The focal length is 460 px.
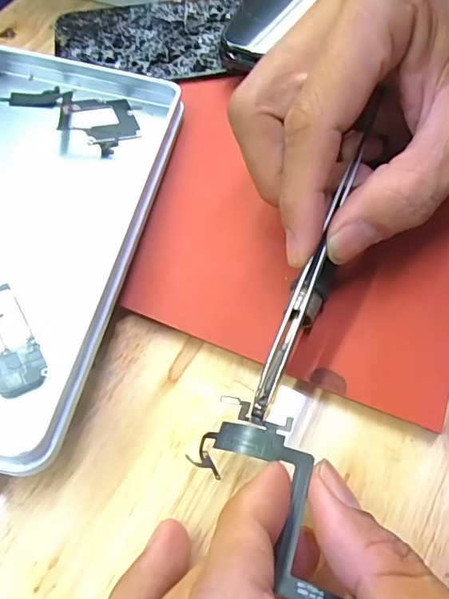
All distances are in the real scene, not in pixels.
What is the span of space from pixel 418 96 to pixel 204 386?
123 mm

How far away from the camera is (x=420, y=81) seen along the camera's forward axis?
0.15m

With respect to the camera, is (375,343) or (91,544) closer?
(91,544)

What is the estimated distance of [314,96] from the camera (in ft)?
0.46

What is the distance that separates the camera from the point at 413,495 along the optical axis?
15.1 cm

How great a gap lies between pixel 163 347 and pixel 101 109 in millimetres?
128

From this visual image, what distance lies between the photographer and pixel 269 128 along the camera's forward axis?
0.520ft

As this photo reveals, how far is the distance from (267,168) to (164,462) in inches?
4.28

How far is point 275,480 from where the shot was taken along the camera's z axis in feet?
0.41

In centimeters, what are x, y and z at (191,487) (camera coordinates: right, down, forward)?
(-1.1, 6.2, 15.2)

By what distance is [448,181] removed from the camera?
0.14 m

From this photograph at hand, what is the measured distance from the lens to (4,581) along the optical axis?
13.8 centimetres

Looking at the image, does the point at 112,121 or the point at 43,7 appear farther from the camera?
the point at 43,7

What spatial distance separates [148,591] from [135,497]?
0.03m

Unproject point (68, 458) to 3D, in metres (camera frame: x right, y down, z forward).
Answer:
(-0.053, 0.054, 0.156)

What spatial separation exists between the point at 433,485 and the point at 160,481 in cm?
9.1

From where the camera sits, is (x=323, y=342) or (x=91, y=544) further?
(x=323, y=342)

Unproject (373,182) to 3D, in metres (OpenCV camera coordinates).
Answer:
(0.048, -0.038, 0.149)

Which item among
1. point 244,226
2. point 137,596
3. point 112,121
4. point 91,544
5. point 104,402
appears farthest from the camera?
point 112,121

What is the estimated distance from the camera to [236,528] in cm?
10.5

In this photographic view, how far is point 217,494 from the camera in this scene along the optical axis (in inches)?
5.94

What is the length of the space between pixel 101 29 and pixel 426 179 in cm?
20.9

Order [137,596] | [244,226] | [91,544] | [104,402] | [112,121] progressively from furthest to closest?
1. [112,121]
2. [244,226]
3. [104,402]
4. [91,544]
5. [137,596]
